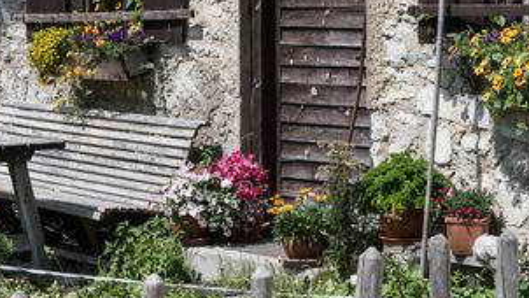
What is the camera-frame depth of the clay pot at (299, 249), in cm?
669.9
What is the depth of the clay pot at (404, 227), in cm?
655.5
